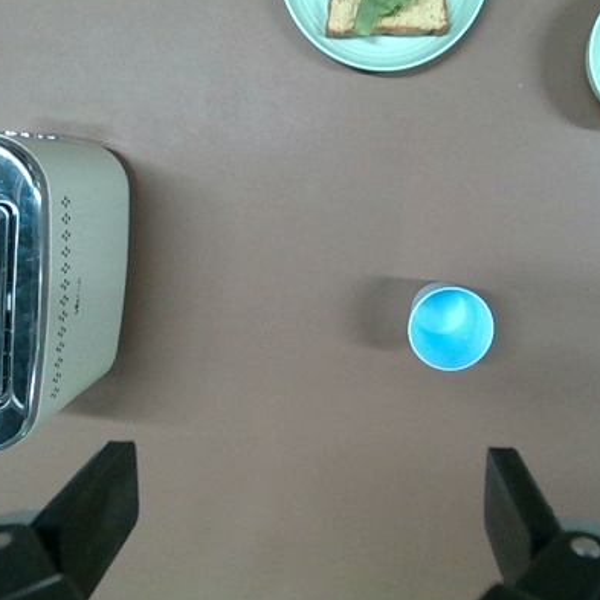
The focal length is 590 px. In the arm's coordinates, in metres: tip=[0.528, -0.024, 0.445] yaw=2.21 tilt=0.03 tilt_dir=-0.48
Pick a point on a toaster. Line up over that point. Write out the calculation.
Toaster: pixel (20, 211)
Where the gripper would land: (352, 271)
Offset right in the image ~ -0.239 m
Offset up in the image ~ 0.072 m
Image right, in the arm's axes = (cos(yaw), sin(yaw)) = (cos(2.21), sin(2.21)) = (-0.597, 0.803)
Image up, in the arm's axes = (-sin(yaw), cos(yaw)) = (-0.803, -0.597)
Move = offset right * image right + offset up * image up = -0.239 * (-0.597, 0.803) + 0.072 * (-0.803, -0.597) = (0.085, -0.235) m
New position = tip + move = (0.528, -0.024) + (0.085, -0.235) = (0.613, -0.259) m
Distance to move = sqrt(0.085**2 + (-0.235)**2) = 0.250 m
Lined up before moving (within 0.02 m)? 0.250 >= 0.02, so no
